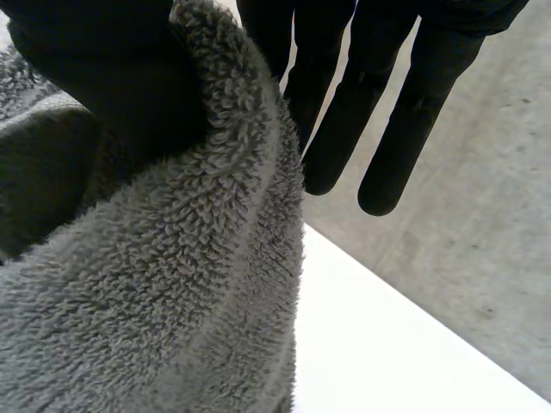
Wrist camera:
1. what depth is the spot at pixel (312, 290) at
(in millimeters) No need to be exact. Spell it out.
Six hundred nine millimetres.
2. What is the distance between the spot at pixel (544, 210) and the spot at pixel (487, 322), measured point to point? (in millimeters) No need to be exact. Spell it out.
Two hundred twenty-four millimetres.
3. If I'm looking through this camera, how far away is the spot at pixel (314, 252)? (in millimeters) No need to be exact. Spell it out.
Seven hundred thirty-two millimetres.
4. Find the distance between the spot at pixel (431, 362) and the camera. (in millimeters) No need to be exact. Spell it out.
Five hundred forty millimetres.
5. Which object has the greater depth, the spot at pixel (487, 322) or the spot at pixel (338, 217)?
The spot at pixel (338, 217).
6. Distance of the spot at pixel (535, 279) from the lens? (in millimeters) No need to be exact. Spell it out.
Five hundred sixty-five millimetres.
7. Estimate how far from the lens the spot at pixel (544, 210) is. (in millimeters) No need to be exact. Spell it out.
Five hundred fifty-two millimetres.
